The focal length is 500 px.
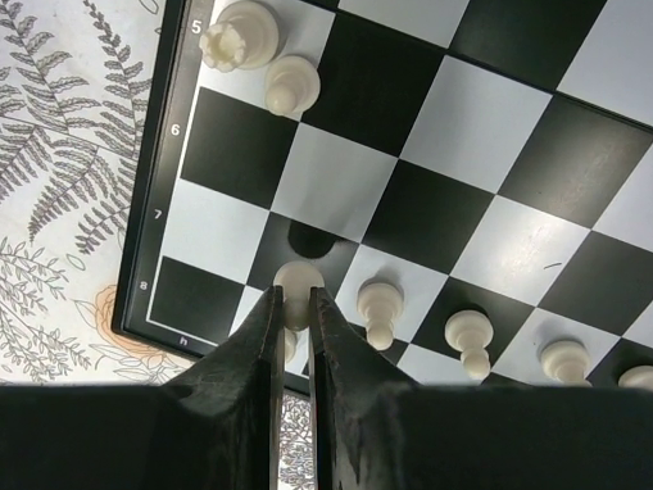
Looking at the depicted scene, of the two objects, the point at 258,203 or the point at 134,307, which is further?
the point at 134,307

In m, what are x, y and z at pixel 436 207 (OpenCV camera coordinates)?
(0.034, -0.012, 0.158)

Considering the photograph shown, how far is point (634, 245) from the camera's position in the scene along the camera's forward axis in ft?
0.518

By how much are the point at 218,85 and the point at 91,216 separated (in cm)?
8.3

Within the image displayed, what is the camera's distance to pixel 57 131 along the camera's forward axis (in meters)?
0.176

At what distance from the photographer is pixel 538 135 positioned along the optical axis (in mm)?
144

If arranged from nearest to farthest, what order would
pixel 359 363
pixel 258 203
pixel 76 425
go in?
1. pixel 76 425
2. pixel 359 363
3. pixel 258 203

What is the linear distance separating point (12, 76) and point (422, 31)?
0.139m

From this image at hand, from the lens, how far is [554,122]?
14.2cm

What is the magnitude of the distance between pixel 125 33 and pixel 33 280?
117 millimetres

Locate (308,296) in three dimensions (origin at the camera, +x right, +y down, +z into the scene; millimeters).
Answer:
(-6, 15, 150)

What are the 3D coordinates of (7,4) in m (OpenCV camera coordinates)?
(-0.104, -0.078, 0.156)

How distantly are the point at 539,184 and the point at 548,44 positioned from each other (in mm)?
39

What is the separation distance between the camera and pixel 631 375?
17.9 centimetres

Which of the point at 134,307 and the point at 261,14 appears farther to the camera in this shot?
the point at 134,307

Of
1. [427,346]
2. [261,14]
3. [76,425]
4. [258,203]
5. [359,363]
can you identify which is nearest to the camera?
[76,425]

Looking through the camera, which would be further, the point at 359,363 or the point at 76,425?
the point at 359,363

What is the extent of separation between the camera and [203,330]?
19.2 cm

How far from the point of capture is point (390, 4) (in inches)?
5.18

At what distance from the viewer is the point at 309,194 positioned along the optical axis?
0.160 metres

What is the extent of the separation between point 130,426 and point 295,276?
0.385 ft

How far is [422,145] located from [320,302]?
0.056 meters

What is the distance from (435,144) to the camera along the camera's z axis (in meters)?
0.148
